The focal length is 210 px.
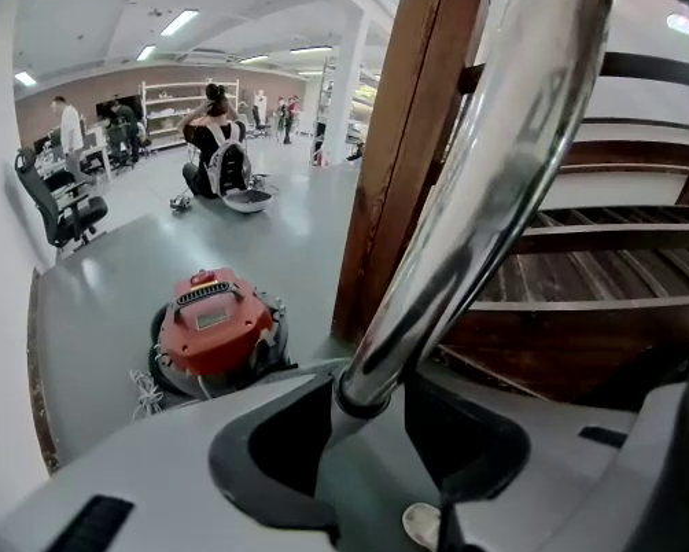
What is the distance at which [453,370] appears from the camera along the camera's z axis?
80.8 cm

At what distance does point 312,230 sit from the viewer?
4.901 feet

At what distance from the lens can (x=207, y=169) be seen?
140.6 cm

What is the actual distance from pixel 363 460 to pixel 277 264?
100.1 centimetres

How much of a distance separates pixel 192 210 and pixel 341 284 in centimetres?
159.0

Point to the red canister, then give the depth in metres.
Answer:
(213, 324), 0.359 metres

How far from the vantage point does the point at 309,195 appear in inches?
78.91

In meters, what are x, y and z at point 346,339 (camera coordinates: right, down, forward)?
(0.006, 0.266, 0.844)

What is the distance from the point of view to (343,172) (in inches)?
115.37

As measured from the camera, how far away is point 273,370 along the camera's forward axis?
405mm

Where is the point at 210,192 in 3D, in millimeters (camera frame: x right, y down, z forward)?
(-1223, -740, 1661)

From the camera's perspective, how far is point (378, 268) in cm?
57.6

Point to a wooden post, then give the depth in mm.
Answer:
[406, 124], 351 mm

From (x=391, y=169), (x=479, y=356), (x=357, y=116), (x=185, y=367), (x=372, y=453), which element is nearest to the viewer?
(x=185, y=367)

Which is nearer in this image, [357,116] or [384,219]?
[384,219]

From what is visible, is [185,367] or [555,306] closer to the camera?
[185,367]

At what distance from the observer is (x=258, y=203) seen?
153.5cm

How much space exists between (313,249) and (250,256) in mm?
387

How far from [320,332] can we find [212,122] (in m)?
1.73
